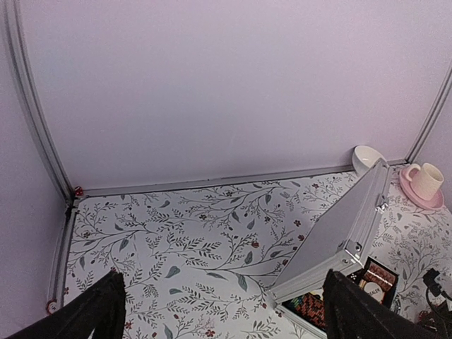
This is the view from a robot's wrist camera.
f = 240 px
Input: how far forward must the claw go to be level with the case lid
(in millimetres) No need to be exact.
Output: 131mm
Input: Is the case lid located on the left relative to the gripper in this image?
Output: nope
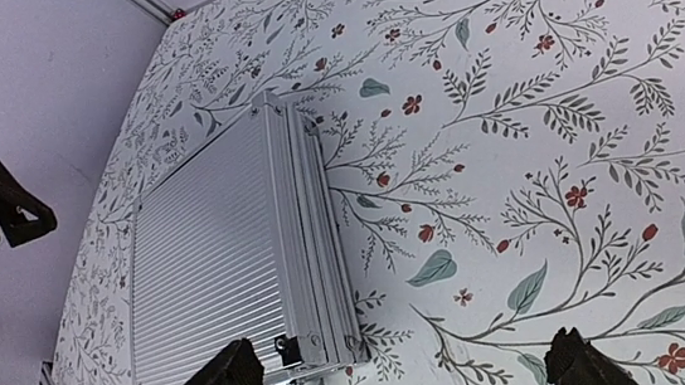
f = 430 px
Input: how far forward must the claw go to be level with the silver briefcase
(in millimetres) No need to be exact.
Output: 142mm
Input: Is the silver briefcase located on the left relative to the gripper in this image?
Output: yep
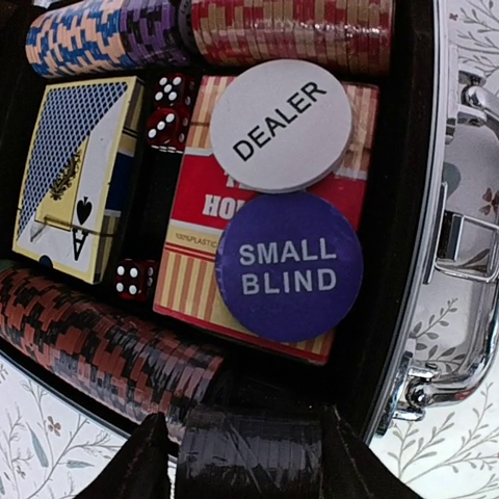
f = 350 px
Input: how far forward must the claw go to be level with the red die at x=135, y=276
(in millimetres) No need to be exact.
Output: 57mm
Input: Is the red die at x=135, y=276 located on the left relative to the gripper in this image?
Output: yep
